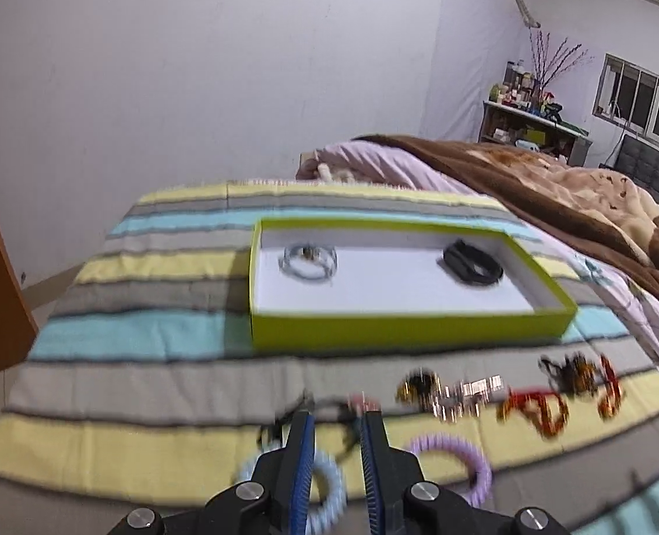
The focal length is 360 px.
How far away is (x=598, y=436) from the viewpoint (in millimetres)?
187

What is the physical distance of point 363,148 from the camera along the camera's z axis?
2.629ft

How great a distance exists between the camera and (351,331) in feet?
0.773

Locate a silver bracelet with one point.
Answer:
[308, 261]

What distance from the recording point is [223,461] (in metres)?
0.165

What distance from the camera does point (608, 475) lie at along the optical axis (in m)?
0.156

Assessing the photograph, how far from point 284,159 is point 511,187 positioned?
1010 millimetres

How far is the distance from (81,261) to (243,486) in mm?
1386

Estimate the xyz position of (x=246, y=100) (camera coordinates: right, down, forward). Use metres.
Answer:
(-0.322, -0.662, 1.267)

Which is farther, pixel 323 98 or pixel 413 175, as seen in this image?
pixel 323 98

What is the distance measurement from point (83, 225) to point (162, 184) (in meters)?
0.333

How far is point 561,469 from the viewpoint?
0.165 metres

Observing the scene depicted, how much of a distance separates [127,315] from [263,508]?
24.3cm

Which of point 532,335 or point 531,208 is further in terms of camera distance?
point 531,208

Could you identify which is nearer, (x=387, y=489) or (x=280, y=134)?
(x=387, y=489)

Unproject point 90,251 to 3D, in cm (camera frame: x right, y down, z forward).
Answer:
(-88.9, -9.9, 112.4)

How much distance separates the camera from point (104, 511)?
12.5 centimetres

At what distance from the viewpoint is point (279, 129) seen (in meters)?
1.423
